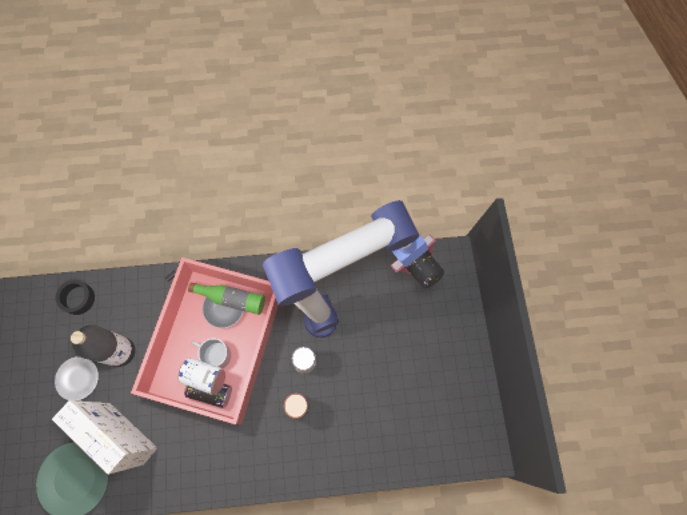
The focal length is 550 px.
Input: So how far away from us is the bottle at <231, 296> in this picture?
1: 712 centimetres
2: 262 centimetres
3: 159 centimetres
4: 432 centimetres
Output: 3
Input: Could you check which is nearer to the camera, the surface at <223, 194> or the surface at <44, 503>?
1: the surface at <44, 503>
2: the surface at <223, 194>
Output: 1
Input: How far away from the viewer does the surface at <178, 224> sit?
1: 148 centimetres
2: 664 centimetres
3: 403 centimetres
4: 244 centimetres
Output: 4
Input: Check which of the surface at <215, 408> and the box at <104, 435> is farther from the camera.
1: the surface at <215, 408>
2: the box at <104, 435>
Output: 1
Input: What depth would a depth sensor at the camera report for the can at <202, 375>?
1: 147 centimetres
2: 297 centimetres
3: 601 centimetres
4: 1217 centimetres
Output: 1
Input: I'd like the distance from the camera to the surface at <595, 200>.
1: 545 centimetres
2: 256 centimetres
3: 121 centimetres
Output: 2
Input: At what distance from the camera does the surface at <110, 423> appear?
1: 141 centimetres
2: 71 centimetres
3: 279 centimetres
4: 554 centimetres
Output: 1
Input: Checking: how far is the surface at <127, 339> from my camera right now?
1: 159 centimetres
2: 74 centimetres
3: 35 centimetres
4: 16 centimetres
Output: 1
